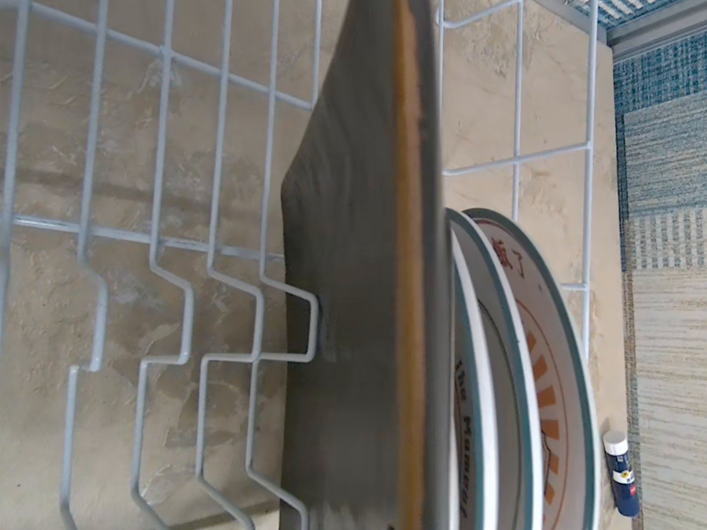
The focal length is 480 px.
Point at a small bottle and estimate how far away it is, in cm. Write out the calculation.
Pixel: (618, 445)
Endpoints: (613, 431), (630, 516)
Size in pixels = √((630 − 613)² + (516 − 431)²) = 87 px
Physical size ≈ 10.2 cm
Distance = focal length × physical size ÷ size in pixels = 480 × 10.2 ÷ 87 = 56.3 cm
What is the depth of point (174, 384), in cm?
24.2
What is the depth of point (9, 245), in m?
0.199
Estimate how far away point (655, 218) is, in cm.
62.8
